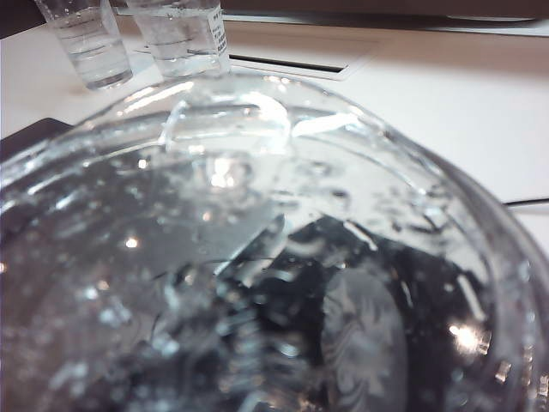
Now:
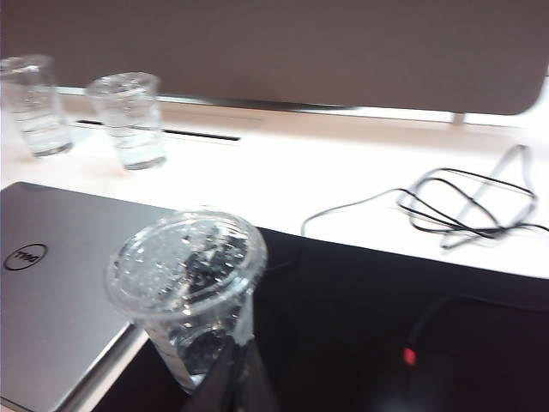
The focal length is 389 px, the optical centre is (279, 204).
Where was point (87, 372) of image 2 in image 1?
out of view
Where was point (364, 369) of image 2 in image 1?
out of view
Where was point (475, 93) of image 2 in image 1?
out of view
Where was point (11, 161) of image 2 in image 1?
[63, 93]
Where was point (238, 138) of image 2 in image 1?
[342, 69]
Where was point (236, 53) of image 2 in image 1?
out of view
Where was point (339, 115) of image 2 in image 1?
[508, 35]
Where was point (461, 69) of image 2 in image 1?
out of view
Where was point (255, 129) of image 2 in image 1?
[367, 55]
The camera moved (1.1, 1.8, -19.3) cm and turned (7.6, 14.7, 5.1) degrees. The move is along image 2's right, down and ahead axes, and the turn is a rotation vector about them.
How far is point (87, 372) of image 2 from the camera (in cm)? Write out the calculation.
Match in image 1: out of view, so can't triangulate
Estimated depth ~ 28.6 cm
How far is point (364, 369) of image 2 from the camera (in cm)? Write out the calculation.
Match in image 1: out of view, so can't triangulate
Estimated depth ~ 27.5 cm
